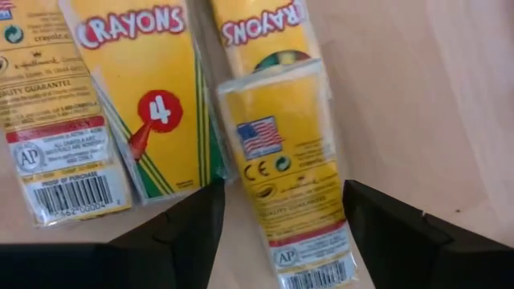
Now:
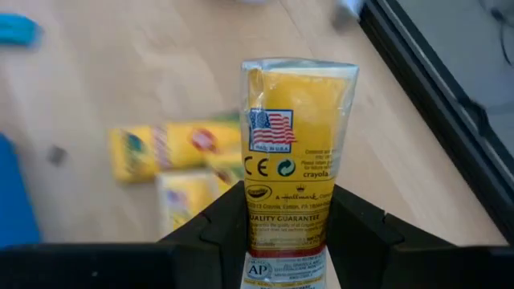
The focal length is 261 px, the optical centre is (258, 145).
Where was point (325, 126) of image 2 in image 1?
moved
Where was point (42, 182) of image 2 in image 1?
out of view
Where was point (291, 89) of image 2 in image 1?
moved
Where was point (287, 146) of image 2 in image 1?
moved
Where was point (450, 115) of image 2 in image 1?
out of view
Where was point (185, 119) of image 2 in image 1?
out of view
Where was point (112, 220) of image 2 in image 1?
out of view
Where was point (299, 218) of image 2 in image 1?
moved
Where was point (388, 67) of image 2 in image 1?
out of view
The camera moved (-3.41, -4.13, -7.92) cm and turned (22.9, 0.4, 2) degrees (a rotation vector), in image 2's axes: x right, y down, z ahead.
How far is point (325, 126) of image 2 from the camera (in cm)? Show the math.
Match in image 1: it moved, so can't triangulate
Depth ≈ 7.6 cm
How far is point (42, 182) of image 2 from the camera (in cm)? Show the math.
Match in image 1: out of view, so can't triangulate
Depth ≈ 17.7 cm
